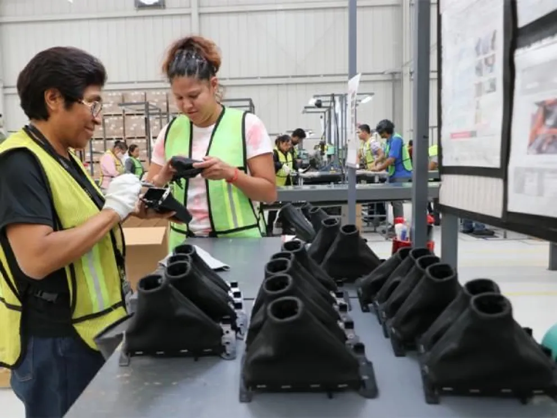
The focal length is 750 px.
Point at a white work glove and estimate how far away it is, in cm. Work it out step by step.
Location: (123, 195)
Opposite edges: (116, 212), (131, 174)
Size in pixels = √((131 - 116)² + (212 - 174)²) = 41 px
True size ≈ 13.0 cm
Distance = focal length × true size / size in pixels = 750 × 13.0 / 41 = 237.8 cm
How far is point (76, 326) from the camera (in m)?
2.327
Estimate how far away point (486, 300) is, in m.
1.772
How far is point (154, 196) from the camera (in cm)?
269.7
